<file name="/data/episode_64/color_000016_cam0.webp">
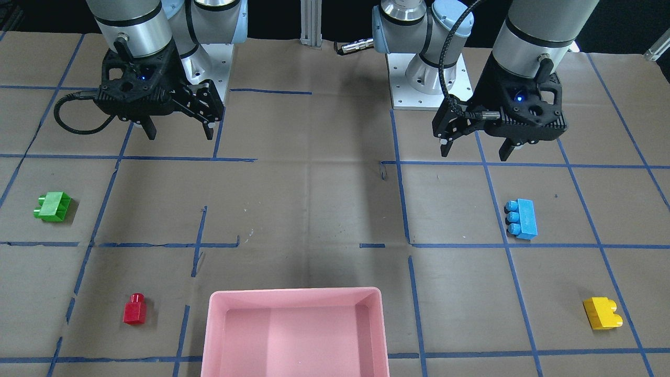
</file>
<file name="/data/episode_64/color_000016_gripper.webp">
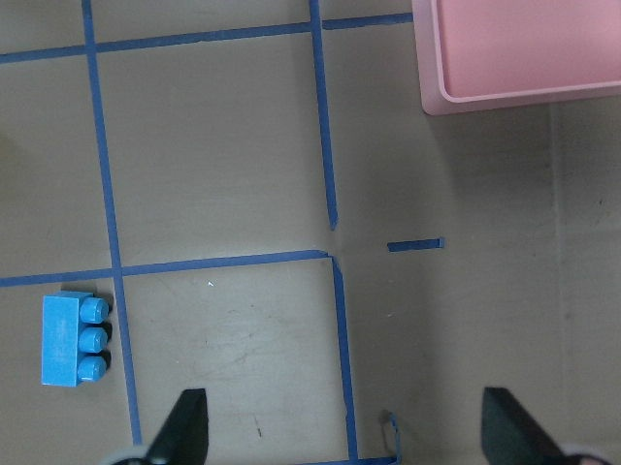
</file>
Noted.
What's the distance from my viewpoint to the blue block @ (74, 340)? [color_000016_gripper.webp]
47.7 cm
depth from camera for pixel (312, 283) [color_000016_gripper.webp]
50.1 cm
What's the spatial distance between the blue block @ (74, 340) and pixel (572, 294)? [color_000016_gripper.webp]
54.0 cm
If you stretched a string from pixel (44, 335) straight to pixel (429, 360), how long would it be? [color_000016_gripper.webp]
41.7 cm
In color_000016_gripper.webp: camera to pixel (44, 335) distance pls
47.8 cm
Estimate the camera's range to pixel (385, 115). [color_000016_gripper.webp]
48.3 cm
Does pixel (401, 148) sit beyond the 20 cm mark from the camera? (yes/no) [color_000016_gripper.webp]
yes
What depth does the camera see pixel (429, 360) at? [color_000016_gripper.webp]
50.9 cm
